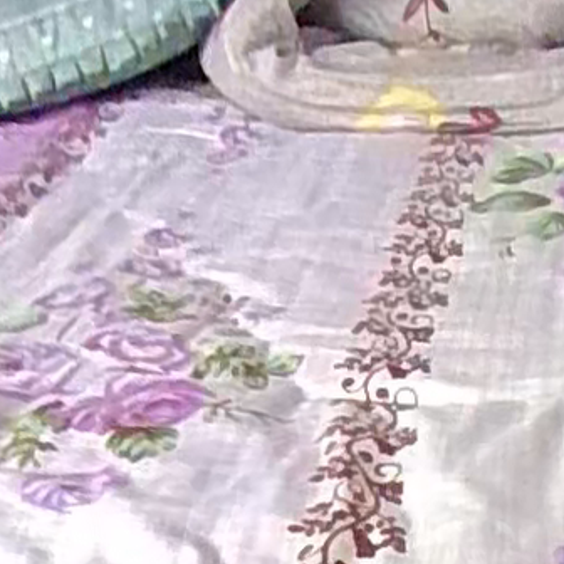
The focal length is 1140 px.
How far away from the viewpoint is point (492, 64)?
100.3cm

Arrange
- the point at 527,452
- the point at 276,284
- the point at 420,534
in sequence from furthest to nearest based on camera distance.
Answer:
the point at 276,284
the point at 527,452
the point at 420,534

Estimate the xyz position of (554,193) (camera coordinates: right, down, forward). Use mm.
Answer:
(205, -67, 852)

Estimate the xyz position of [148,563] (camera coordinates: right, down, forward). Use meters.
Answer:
(-0.057, 0.119, 0.482)

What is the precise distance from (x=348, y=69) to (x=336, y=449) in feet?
1.720

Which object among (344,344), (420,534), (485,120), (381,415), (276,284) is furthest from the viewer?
(485,120)

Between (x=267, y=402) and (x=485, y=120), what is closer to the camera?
(x=267, y=402)

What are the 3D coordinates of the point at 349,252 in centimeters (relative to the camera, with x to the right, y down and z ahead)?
(4.7, -2.0, 78.5)

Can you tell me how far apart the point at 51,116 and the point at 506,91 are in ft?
1.316

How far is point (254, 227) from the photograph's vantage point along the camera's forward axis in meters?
0.847

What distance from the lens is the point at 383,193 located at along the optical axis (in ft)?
2.981

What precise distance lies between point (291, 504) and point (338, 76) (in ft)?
1.845

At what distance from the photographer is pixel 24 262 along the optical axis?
812 millimetres

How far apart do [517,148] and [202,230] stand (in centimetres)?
29.0

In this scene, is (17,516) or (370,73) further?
(370,73)

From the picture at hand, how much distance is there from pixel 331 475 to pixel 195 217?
0.381 meters

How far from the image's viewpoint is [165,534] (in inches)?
19.34

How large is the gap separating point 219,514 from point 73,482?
8.1 centimetres

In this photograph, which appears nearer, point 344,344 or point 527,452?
point 527,452

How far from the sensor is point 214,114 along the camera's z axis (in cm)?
105.9

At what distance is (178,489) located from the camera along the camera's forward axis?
53.0 cm

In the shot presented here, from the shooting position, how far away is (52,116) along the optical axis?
1062 millimetres

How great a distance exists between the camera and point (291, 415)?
59.7cm
